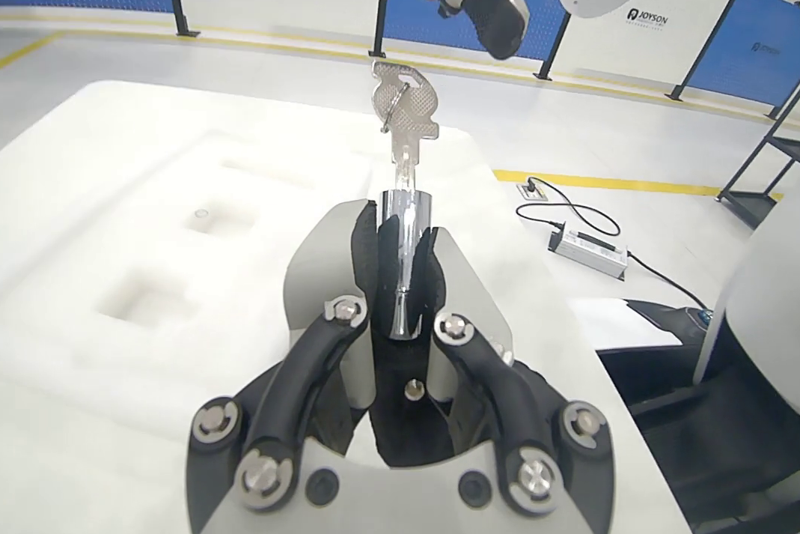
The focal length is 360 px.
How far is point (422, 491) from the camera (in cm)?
5.7
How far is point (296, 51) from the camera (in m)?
2.722
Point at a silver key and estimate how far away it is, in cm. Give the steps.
Location: (407, 106)
Edge pixels: (403, 64), (409, 189)
Size in pixels = √((409 - 403)² + (189 - 64)²) = 125 px
Actual size ≈ 4.7 cm
Depth = focal length · actual size / size in pixels = 360 · 4.7 / 125 = 13.5 cm
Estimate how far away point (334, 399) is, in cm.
8.3
